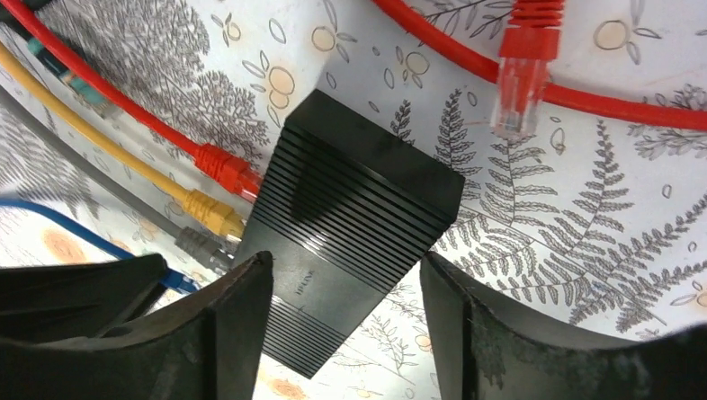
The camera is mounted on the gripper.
- Tell which is farther away: the loose red plug at 525,71 or the switch at 350,223. Use a full sentence.
- In this photo, of the loose red plug at 525,71 and the switch at 350,223, the more distant one is the switch.
- Which is the more faraway one, the spot at 156,215 or the spot at 397,44? Use a full sentence.
- In terms of distance to the camera, between the spot at 156,215 and the spot at 397,44 the larger belongs to the spot at 156,215.
- Camera distance of the spot at 681,116? Use a full sentence.
- The spot at 681,116 lies at roughly 11.5 cm from the camera.
- How far is the spot at 222,18 from me, looking through this camera? Use a full sentence.
- From the lens, the spot at 222,18 is about 14.4 cm away.
- What is the true 3D distance from the spot at 681,116 to the loose red plug at 525,71? Use a full sentence.
- distance from the spot at 681,116 to the loose red plug at 525,71 is roughly 5.0 cm
- Estimate how far the switch at 350,223 lies from the spot at 130,324 in the physical scene. Reply in plain English.
- Straight-line distance, the spot at 130,324 to the switch at 350,223: 8.2 cm.
- Please tell me the depth of the spot at 183,281 as seen from the camera. Use a full sentence.
- Relative to the camera, the spot at 183,281 sits at a depth of 21.6 cm.
